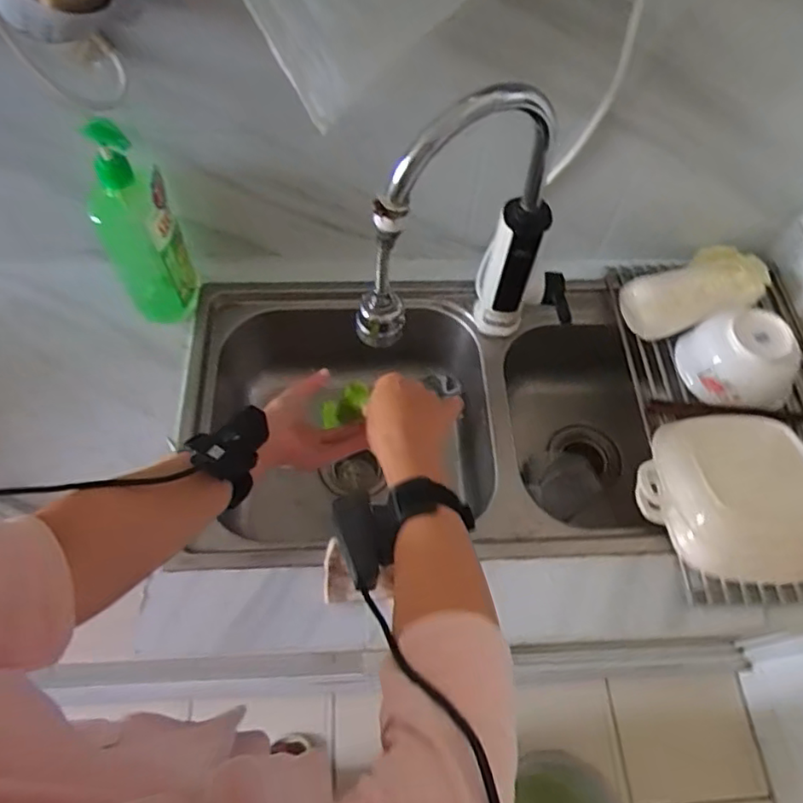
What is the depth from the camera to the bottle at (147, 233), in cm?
71.2
